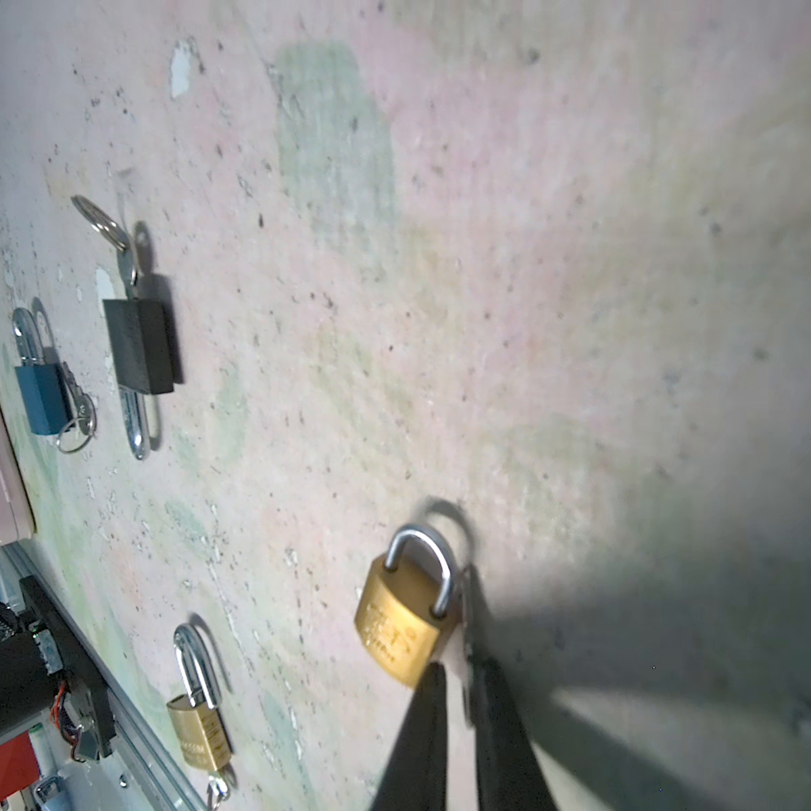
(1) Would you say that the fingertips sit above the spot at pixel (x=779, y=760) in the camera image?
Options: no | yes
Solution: yes
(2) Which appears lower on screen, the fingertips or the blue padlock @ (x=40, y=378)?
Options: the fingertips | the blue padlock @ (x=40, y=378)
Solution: the fingertips
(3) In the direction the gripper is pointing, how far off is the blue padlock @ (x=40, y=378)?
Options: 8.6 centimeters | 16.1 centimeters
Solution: 16.1 centimeters
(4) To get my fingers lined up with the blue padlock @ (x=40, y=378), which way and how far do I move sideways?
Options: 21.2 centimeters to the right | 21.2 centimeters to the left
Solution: 21.2 centimeters to the left
